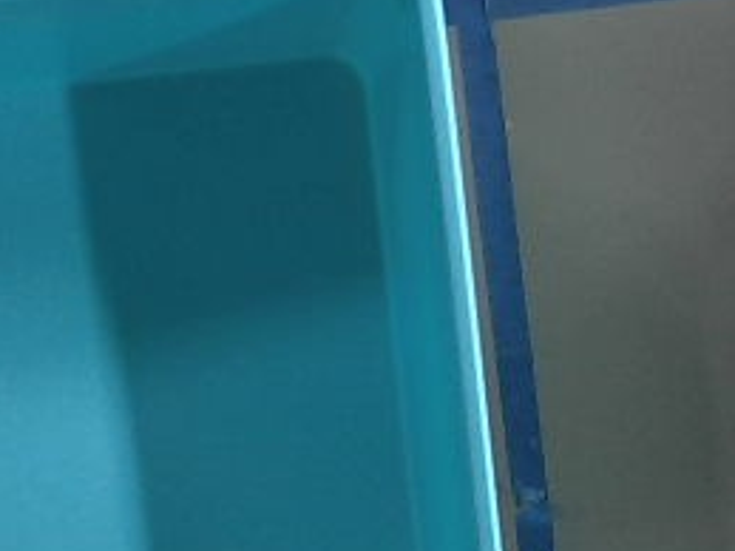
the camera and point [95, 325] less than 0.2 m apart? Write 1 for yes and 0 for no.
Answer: 0
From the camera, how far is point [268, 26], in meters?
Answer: Close to 0.309 m.
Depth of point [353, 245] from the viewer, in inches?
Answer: Looks like 13.9 in.
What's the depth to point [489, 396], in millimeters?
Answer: I'd estimate 358 mm.
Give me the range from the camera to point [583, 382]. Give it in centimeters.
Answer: 35.8 cm from the camera.
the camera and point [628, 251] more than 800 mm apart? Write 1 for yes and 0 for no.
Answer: 0
